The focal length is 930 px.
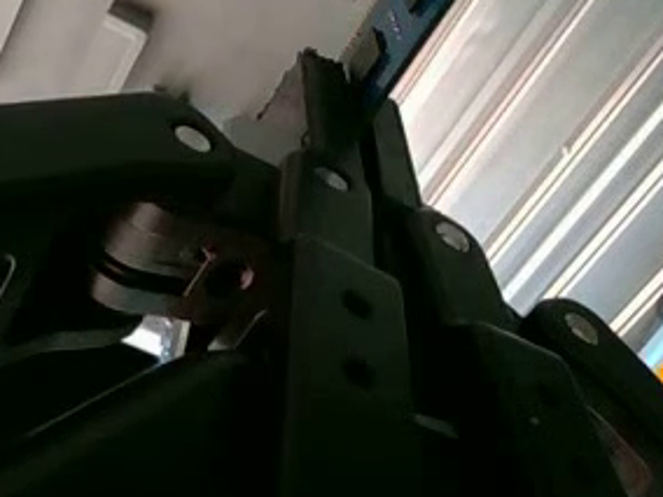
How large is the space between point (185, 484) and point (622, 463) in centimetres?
6.2

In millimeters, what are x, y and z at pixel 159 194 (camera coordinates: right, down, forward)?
(-20, -6, 109)

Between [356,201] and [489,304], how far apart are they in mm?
22

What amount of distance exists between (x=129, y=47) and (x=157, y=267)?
251 mm

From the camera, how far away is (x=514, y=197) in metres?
0.41

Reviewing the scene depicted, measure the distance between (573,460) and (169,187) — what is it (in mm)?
53

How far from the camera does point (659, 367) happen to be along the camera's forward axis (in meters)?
0.42

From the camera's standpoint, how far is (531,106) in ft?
1.27

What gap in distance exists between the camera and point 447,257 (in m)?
0.13

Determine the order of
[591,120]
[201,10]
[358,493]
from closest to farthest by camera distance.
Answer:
1. [358,493]
2. [201,10]
3. [591,120]

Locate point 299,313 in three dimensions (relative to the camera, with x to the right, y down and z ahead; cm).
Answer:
(-0.3, 0.6, 9.2)

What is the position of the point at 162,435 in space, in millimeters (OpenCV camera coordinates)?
(-14, 16, 79)

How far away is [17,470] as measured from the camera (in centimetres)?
6.9

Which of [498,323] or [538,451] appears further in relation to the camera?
[498,323]

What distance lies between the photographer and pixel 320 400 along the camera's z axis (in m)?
0.08

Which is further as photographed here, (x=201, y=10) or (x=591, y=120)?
(x=591, y=120)

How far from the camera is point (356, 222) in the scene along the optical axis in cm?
12.0

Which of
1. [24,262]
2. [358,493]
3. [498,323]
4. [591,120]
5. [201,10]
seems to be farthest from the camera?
[591,120]

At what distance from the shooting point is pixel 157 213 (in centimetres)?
11.0

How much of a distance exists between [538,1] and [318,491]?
12.53 inches

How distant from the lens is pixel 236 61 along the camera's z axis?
0.36 meters
